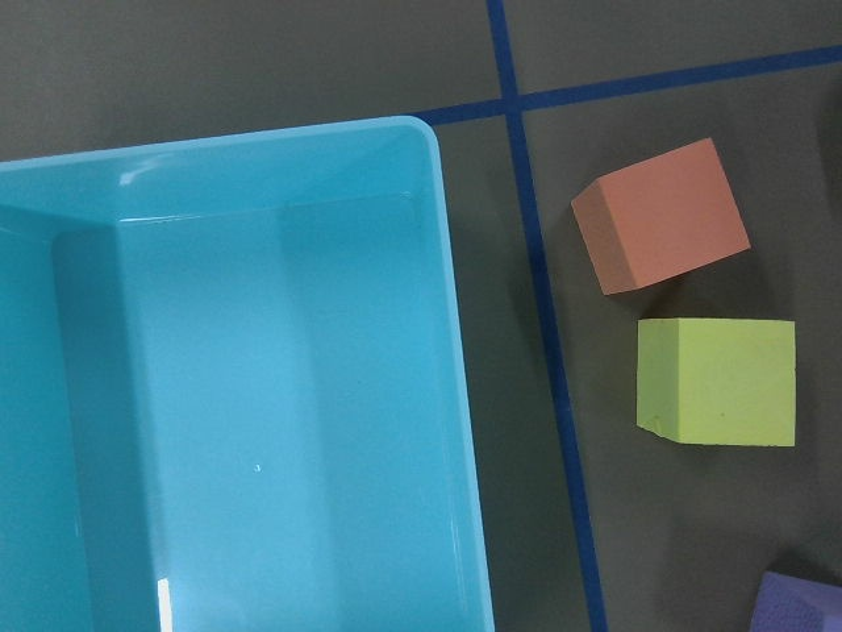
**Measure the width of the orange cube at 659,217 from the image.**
79 millimetres

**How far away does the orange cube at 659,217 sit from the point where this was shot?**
314 millimetres

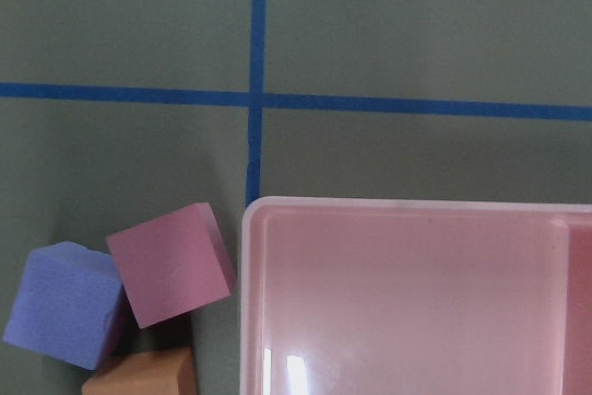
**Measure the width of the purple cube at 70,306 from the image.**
70 millimetres

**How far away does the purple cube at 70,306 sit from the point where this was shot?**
317 millimetres

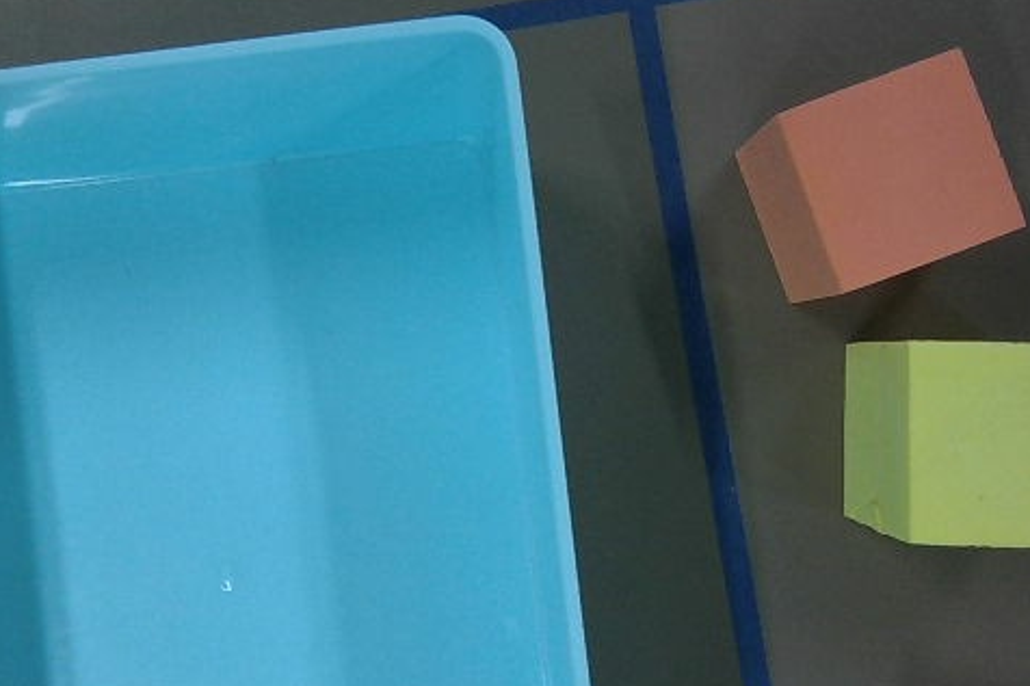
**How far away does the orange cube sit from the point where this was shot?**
318 millimetres

